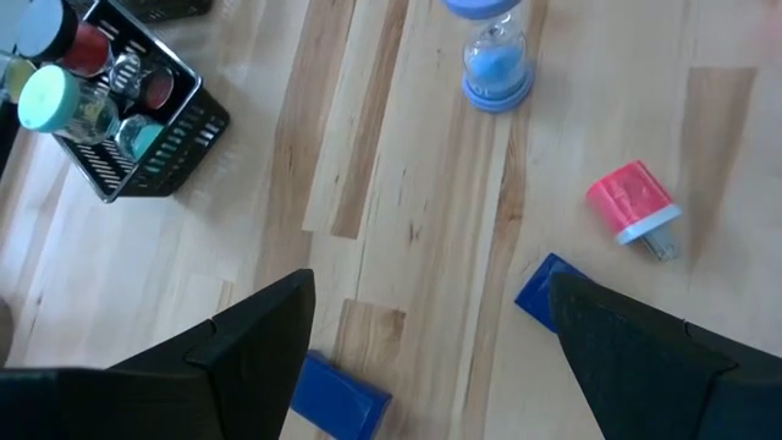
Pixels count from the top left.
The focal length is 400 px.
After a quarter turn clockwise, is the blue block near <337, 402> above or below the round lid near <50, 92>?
Below.
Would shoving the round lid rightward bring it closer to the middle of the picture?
Yes.
